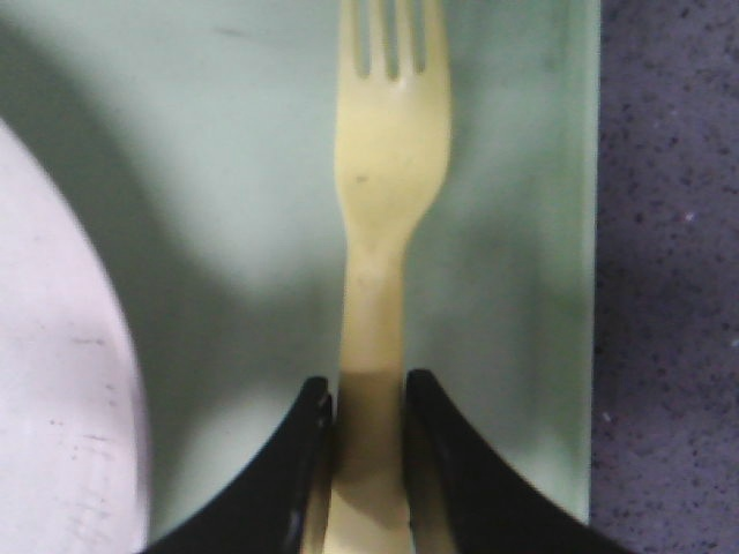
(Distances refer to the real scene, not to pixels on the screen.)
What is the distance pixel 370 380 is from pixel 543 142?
76mm

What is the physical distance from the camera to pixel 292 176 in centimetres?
14.1

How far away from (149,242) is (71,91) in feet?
0.130

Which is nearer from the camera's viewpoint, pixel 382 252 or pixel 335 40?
pixel 382 252

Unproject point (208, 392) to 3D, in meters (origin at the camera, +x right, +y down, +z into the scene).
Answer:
(-0.040, 0.033, 0.145)

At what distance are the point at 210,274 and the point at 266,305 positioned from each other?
16 mm

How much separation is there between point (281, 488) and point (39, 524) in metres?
0.103

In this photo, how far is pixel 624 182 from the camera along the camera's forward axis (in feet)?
0.489

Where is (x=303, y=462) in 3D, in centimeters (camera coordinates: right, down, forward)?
(-0.9, 2.8, 8.1)

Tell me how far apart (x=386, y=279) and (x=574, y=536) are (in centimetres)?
6.0

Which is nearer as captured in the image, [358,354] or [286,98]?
[358,354]

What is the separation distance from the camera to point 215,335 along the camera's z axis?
0.473 feet

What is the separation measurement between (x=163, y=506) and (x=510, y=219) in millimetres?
116

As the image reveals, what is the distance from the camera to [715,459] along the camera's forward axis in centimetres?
15.8

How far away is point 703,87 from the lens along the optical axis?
14.8 cm

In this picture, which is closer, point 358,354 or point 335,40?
point 358,354

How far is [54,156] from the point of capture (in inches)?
5.40

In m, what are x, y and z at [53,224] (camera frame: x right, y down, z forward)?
(-0.068, -0.009, 0.126)

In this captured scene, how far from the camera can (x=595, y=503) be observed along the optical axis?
0.157 metres

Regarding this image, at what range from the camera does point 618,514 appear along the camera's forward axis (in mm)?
158

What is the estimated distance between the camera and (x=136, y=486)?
4.89 inches
